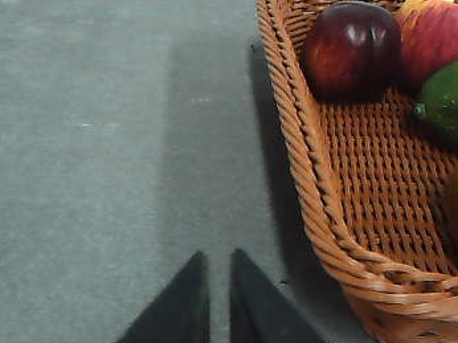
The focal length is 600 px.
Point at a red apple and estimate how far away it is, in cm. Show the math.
Position in the image: (350, 49)
Opposite edges: (350, 1), (350, 101)
Apparent span = 101 - 1 = 100 px
Actual span ~ 6.3 cm
Distance from the camera = focal length * actual span / apparent span = 600 * 6.3 / 100 = 37.8 cm
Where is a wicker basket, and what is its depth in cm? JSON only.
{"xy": [371, 175], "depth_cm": 33.3}
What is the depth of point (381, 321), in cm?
23.5
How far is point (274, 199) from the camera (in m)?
0.323
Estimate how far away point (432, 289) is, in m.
0.200
